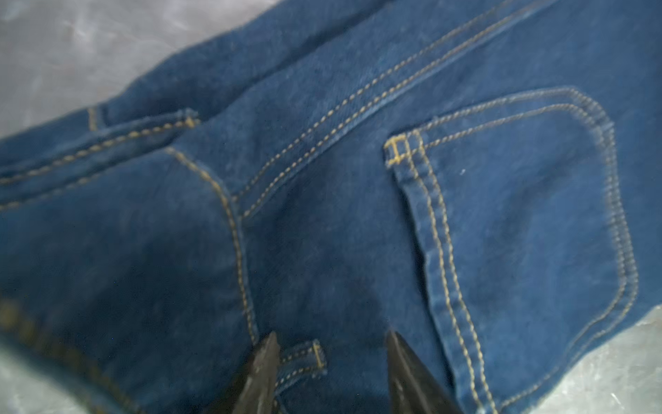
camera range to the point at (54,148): 7.0 centimeters.
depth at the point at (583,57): 12.0 centimeters.
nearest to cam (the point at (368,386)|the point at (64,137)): The point at (64,137).
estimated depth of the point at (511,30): 10.9 centimeters.
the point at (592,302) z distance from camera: 13.3 centimeters.
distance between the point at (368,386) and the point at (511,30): 16.2 centimeters.
